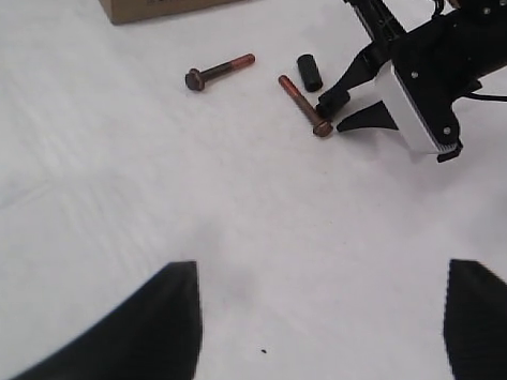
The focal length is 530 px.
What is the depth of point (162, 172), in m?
0.434
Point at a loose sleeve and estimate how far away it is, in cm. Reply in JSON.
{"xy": [311, 71], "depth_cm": 51.7}
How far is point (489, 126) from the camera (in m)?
0.572
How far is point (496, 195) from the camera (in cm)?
52.7
